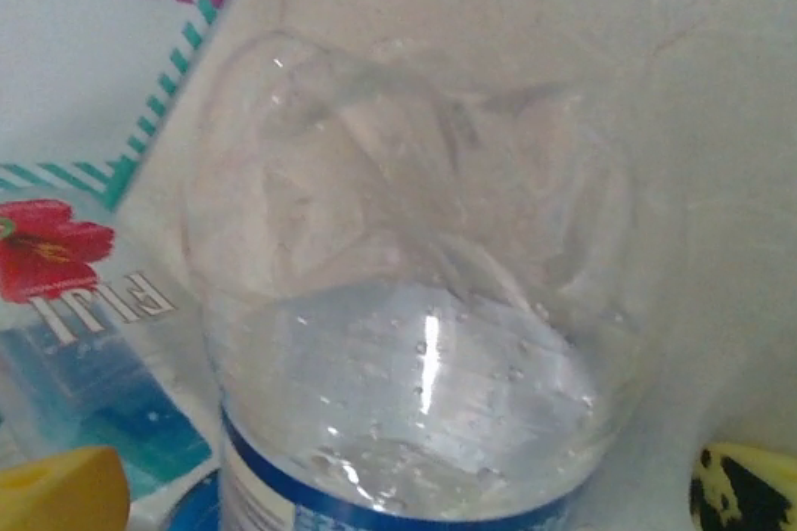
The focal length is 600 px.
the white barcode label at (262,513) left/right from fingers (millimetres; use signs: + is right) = -20
